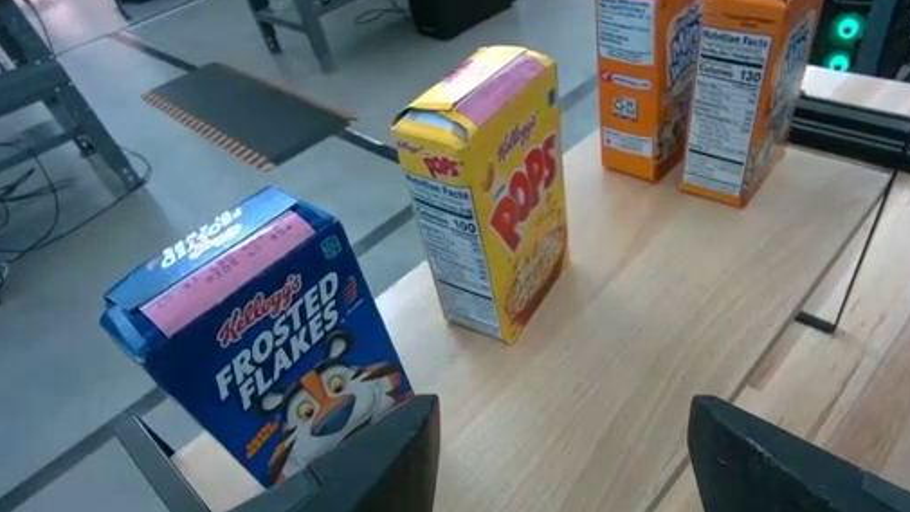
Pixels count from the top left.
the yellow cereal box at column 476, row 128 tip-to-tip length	13.2 centimetres.
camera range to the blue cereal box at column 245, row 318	18.3 centimetres.
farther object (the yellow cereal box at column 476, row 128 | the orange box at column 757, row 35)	The orange box.
